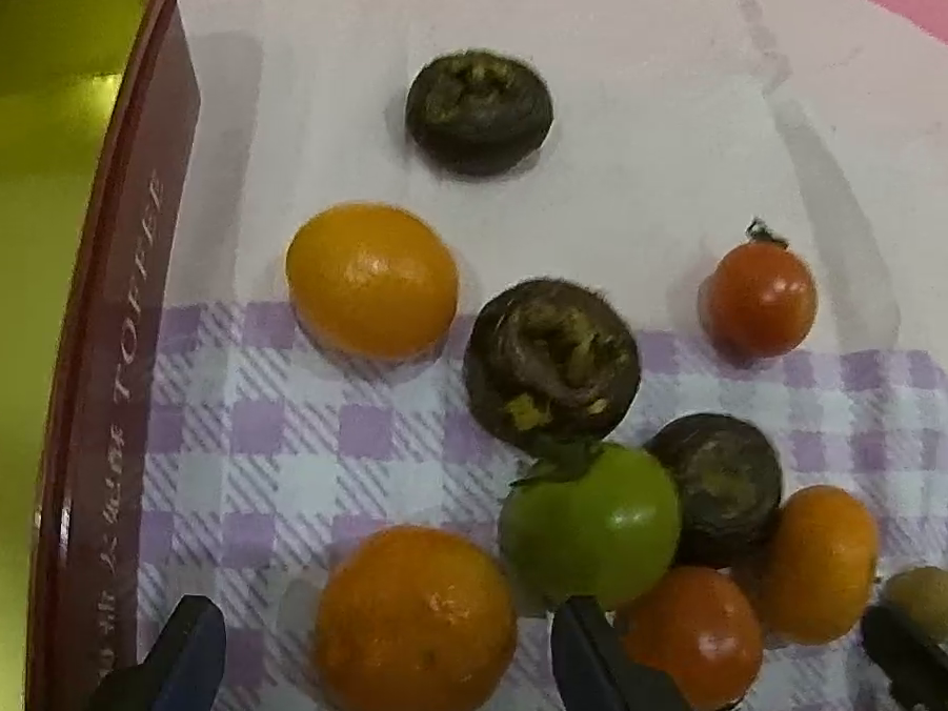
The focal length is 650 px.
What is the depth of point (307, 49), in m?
0.184
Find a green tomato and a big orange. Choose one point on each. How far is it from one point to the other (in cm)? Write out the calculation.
Green tomato: pixel (591, 524), depth ~ 12.1 cm
Big orange: pixel (415, 627), depth ~ 11.4 cm
Gap in the image plane ~ 3.9 cm
Depth gap = 12.1 - 11.4 = 0.7 cm
Straight-line distance = sqrt(gap in the image plane**2 + depth gap**2) = sqrt(3.9**2 + 0.7**2) = 4.0 cm
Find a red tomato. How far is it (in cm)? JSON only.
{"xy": [760, 301], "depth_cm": 14.7}
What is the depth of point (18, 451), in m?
0.148
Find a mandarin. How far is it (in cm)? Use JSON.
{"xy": [818, 564], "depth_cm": 12.2}
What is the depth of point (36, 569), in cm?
9.4
